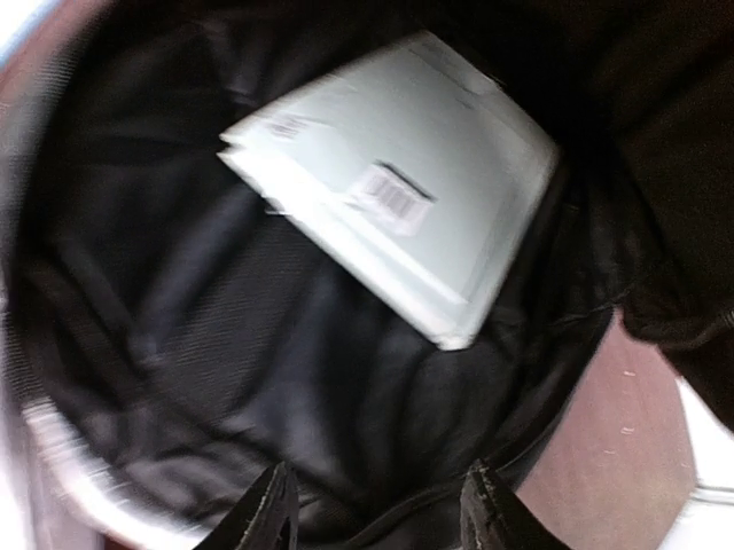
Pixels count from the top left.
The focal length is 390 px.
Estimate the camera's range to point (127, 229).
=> 14.7 centimeters
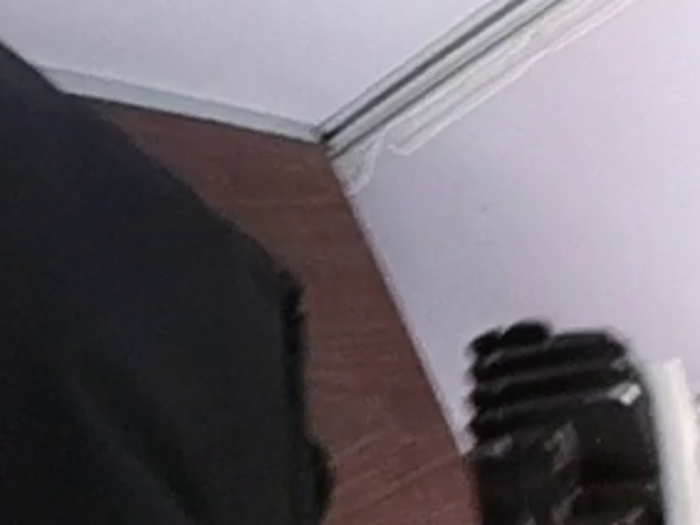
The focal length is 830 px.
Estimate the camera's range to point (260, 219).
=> 61.9 centimeters
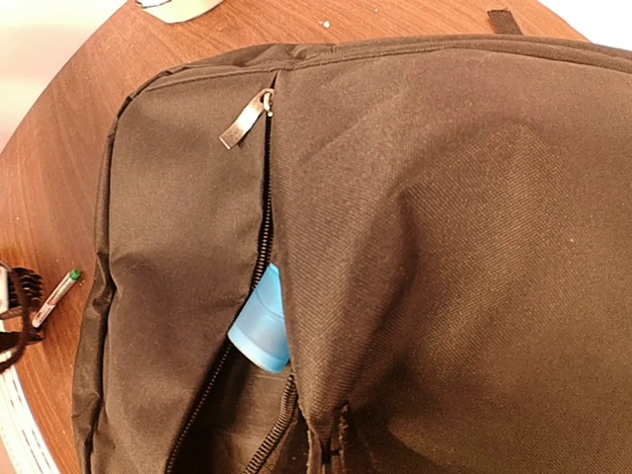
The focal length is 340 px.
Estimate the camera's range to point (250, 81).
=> 13.7 centimeters
